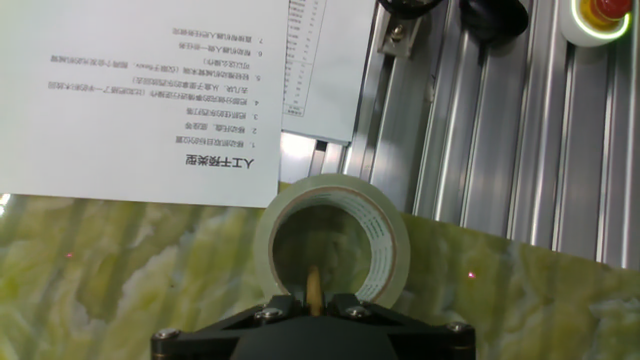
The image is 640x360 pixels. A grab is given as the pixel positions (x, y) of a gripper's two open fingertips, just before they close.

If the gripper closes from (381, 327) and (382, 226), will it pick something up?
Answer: No

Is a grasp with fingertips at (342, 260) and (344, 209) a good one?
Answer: No

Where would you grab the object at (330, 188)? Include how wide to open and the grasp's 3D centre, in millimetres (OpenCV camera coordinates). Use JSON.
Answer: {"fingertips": [[329, 217], [333, 167]], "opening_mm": 36, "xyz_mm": [6, 11, 319]}

